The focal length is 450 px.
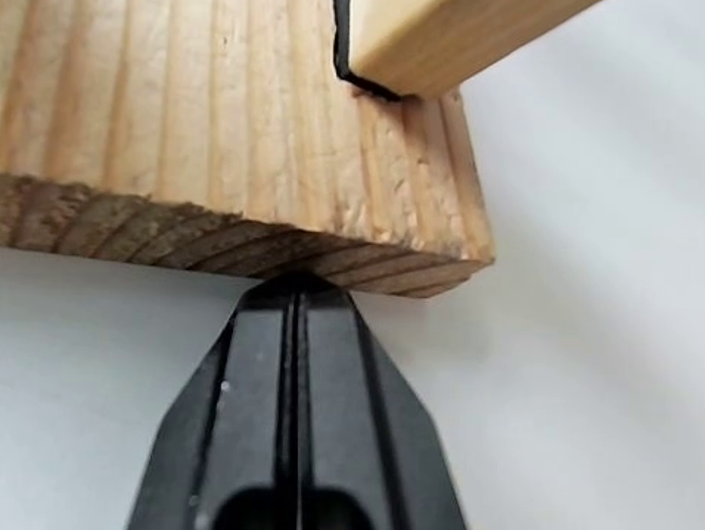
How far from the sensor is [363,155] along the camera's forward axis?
90 millimetres

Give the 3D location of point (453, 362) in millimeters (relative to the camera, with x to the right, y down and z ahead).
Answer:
(24, 23, 109)

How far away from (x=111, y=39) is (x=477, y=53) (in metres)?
0.07

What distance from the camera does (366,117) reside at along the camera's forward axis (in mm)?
94

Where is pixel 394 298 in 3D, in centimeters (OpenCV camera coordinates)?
(1.0, 0.8, 10.8)

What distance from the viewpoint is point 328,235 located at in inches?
3.17

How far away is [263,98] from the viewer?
0.08 metres

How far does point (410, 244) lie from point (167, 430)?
0.05 metres

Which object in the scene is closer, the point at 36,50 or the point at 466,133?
the point at 36,50

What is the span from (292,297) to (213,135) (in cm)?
3.2

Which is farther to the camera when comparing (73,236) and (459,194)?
(459,194)

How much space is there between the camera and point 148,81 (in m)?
0.07

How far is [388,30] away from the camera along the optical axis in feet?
0.28

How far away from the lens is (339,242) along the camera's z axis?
0.08 metres

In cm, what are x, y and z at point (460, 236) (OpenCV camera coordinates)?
(2.2, -0.6, 9.4)

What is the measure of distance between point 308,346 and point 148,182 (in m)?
0.04

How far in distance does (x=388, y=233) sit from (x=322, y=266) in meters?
0.01

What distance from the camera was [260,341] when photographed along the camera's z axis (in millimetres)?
70

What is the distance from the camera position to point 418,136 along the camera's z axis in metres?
0.10

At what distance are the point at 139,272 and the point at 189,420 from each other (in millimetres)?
37
